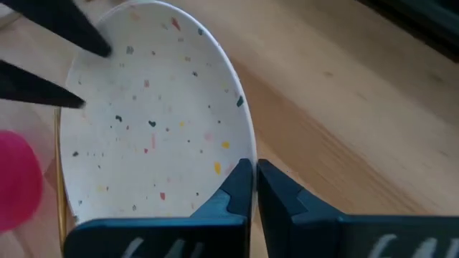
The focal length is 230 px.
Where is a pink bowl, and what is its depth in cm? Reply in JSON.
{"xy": [21, 183], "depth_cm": 21.5}
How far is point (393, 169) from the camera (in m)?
0.126
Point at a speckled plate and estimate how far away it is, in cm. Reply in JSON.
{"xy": [156, 140], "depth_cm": 14.7}
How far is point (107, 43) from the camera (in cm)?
14.5
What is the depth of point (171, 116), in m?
0.140
